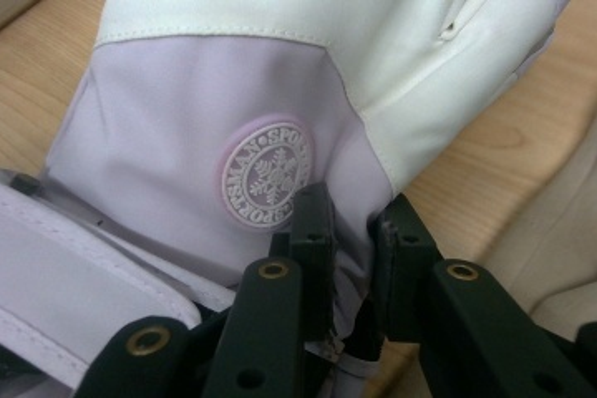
**will need to grip the round snowflake badge, how wide is it
Answer in a sentence.**
In reality, the round snowflake badge is 2.0 cm wide.

